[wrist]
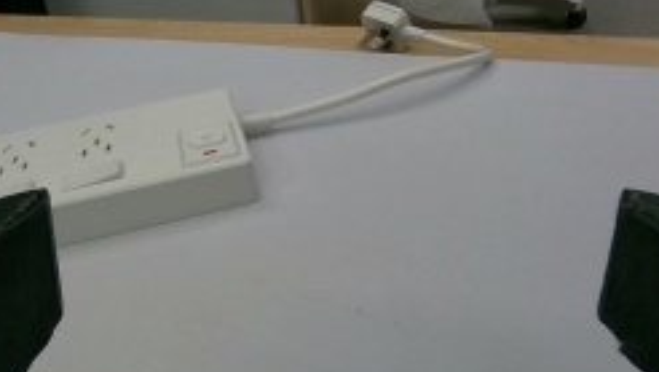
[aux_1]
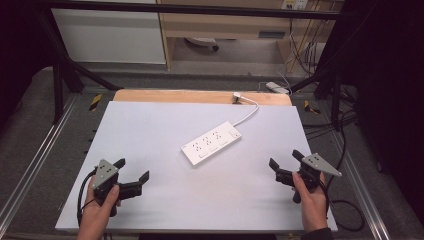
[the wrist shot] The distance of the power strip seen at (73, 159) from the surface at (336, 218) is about 13.9 centimetres.
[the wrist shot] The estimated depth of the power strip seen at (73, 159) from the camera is 28.9 centimetres.
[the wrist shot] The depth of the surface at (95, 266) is 25.9 centimetres.
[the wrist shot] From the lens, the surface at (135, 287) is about 24.5 centimetres away.
